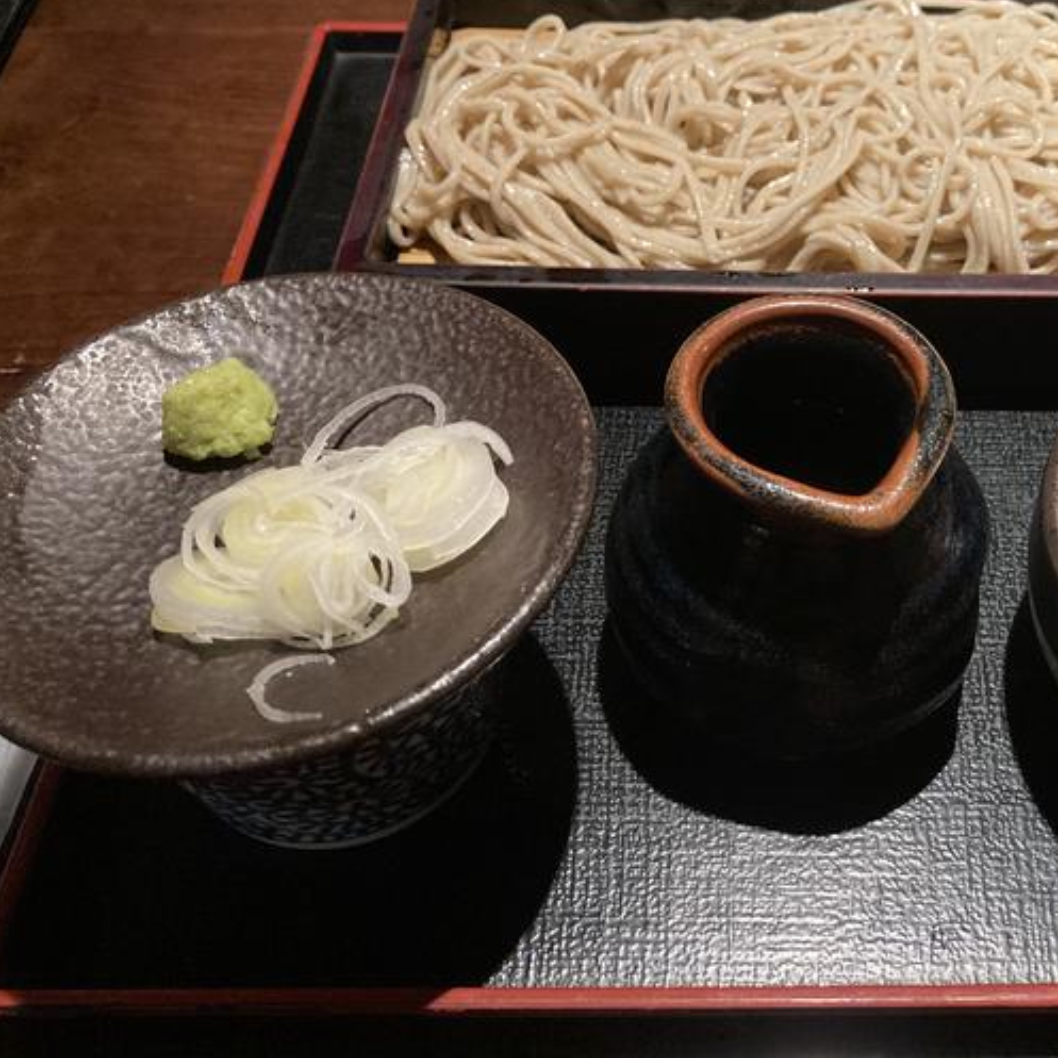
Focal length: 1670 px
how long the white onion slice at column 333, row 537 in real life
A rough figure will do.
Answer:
Roughly 7cm at its longest.
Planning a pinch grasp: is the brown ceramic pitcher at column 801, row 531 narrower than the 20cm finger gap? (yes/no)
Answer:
yes
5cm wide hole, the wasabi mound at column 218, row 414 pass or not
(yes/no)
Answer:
yes
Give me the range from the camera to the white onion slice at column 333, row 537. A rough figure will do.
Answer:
27cm.
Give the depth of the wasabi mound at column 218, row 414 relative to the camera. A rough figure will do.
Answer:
Estimated at 29cm.
